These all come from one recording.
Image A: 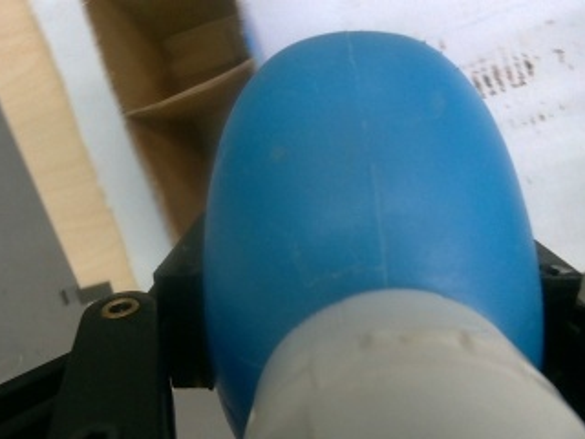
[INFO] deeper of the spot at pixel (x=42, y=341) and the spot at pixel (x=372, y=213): the spot at pixel (x=42, y=341)
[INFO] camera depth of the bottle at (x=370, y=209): 7 centimeters
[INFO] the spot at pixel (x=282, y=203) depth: 7 centimeters
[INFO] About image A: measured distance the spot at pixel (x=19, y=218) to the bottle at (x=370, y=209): 139 centimeters
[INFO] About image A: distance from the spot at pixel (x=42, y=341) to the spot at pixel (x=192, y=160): 118 centimeters
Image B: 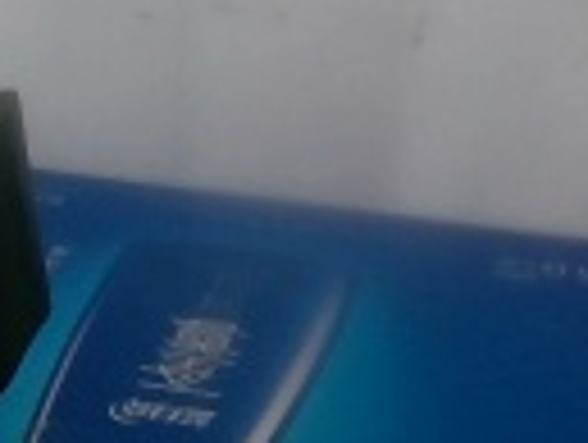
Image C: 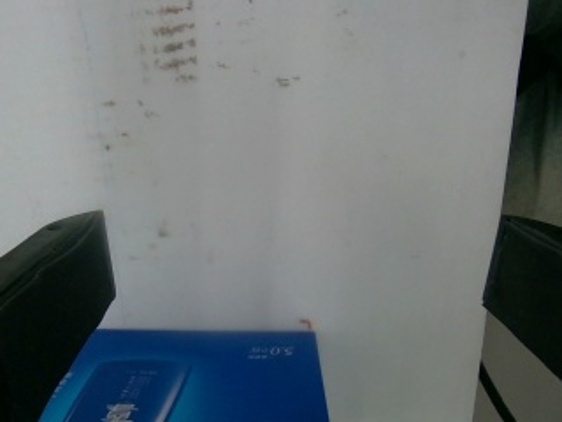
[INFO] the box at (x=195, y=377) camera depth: 26 centimeters
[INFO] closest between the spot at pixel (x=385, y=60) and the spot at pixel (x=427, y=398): the spot at pixel (x=385, y=60)
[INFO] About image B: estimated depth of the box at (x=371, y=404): 24 centimeters
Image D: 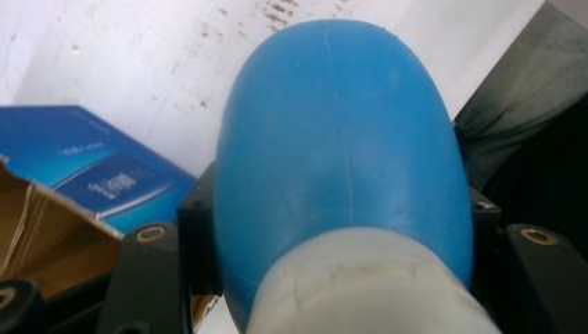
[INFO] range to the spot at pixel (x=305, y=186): 7 centimeters
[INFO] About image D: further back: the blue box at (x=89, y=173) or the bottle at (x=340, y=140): the blue box
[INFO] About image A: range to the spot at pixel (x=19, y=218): 119 centimeters
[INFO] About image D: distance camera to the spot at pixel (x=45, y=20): 33 centimeters
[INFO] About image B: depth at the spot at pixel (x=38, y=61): 34 centimeters
